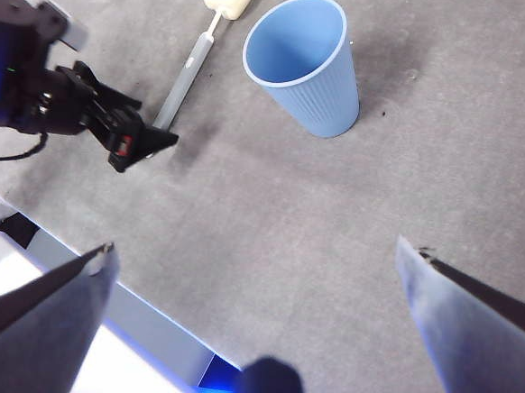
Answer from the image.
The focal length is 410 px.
I want to know the distance between the gripper fingertips and the cup at (303,64).
Measured at the fingertips, my distance to the cup at (303,64) is 276 mm.
